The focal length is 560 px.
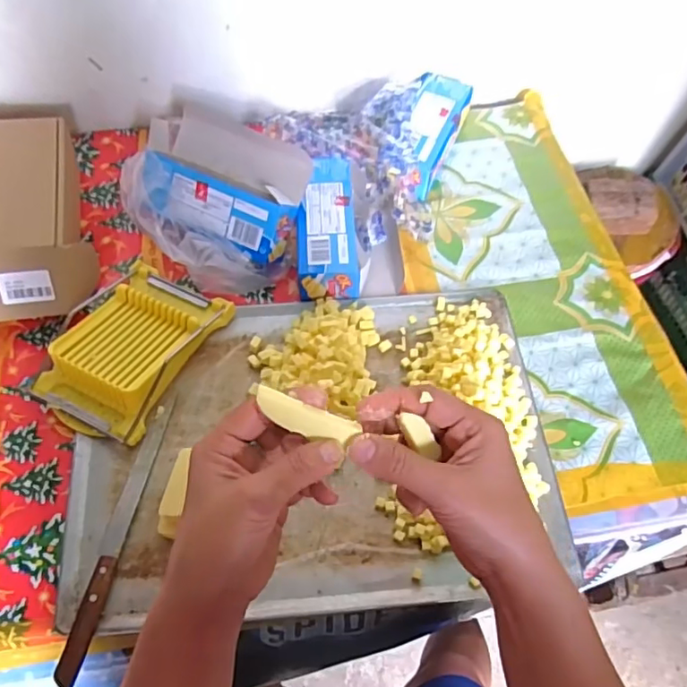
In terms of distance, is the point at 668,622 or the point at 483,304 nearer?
the point at 483,304

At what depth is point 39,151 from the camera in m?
0.630

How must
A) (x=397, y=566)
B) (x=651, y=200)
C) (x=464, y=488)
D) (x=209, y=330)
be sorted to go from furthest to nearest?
1. (x=651, y=200)
2. (x=209, y=330)
3. (x=397, y=566)
4. (x=464, y=488)

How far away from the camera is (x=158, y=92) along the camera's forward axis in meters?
0.751

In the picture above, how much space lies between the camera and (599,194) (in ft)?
2.969

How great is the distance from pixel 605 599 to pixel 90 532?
0.724 m

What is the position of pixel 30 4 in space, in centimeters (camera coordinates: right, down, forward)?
(-34.5, -36.5, 65.1)

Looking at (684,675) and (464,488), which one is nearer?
(464,488)

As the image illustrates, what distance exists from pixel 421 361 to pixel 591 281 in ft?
0.758

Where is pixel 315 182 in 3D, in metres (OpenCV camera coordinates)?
(-0.034, -0.182, 0.678)

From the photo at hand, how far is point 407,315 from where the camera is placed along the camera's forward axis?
627mm

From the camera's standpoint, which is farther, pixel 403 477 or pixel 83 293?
pixel 83 293

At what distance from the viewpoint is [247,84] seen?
0.769 m

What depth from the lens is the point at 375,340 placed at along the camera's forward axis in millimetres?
607

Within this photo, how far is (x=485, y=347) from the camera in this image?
587 millimetres

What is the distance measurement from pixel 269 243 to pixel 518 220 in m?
0.308

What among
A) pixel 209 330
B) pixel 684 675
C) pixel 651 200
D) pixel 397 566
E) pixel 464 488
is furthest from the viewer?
pixel 684 675

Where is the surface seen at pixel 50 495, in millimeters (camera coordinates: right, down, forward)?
(-274, 143, 492)

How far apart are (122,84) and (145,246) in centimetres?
22.2

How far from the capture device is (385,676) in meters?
1.060

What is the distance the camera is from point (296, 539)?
1.587 ft

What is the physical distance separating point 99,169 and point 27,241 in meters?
0.212

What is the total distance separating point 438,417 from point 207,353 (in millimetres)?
334
